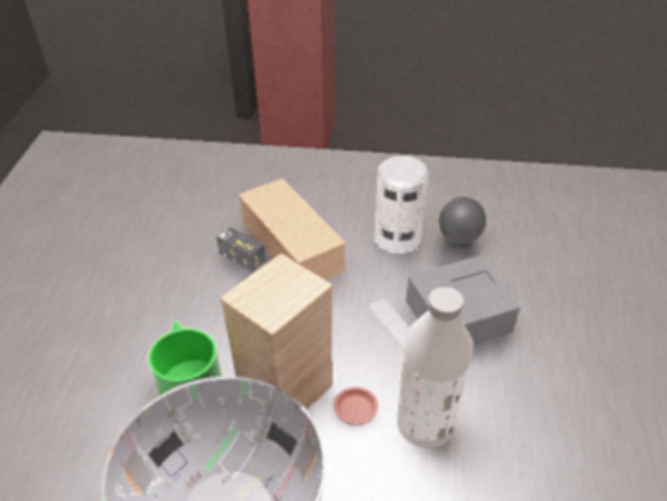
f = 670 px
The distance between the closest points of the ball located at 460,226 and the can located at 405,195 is 23 mm.
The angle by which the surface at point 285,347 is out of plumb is 0°.
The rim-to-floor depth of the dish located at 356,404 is 8 mm.
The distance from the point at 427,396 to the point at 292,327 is 149 mm.
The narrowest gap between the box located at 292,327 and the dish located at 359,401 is 15 mm.
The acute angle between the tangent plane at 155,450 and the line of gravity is 31°.
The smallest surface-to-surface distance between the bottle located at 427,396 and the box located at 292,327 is 82 mm.
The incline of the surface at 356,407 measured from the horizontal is 0°.
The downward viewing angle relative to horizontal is 42°.
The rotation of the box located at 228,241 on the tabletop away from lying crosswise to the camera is 37°.
